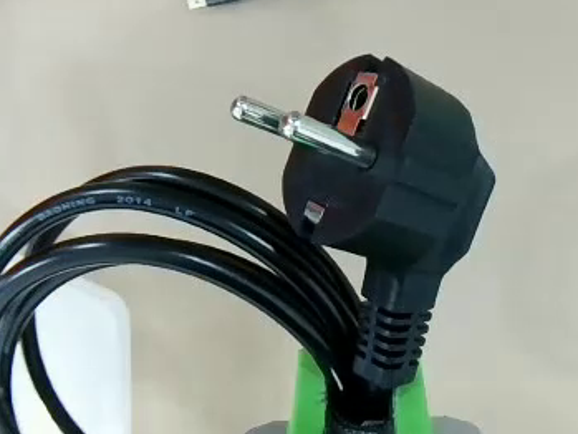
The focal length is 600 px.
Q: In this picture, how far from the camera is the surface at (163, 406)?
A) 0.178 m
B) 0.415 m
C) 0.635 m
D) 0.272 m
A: B
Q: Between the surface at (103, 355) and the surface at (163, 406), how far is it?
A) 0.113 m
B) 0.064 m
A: B
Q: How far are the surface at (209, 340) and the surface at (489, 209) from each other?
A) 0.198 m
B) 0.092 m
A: A
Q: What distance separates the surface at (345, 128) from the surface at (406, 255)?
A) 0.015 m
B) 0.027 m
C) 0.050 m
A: B
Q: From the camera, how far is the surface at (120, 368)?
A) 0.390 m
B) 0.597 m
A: A
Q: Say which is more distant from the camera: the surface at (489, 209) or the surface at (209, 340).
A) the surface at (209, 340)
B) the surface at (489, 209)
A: A
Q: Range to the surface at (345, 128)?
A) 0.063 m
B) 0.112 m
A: B
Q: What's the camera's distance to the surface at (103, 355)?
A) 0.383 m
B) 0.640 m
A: A
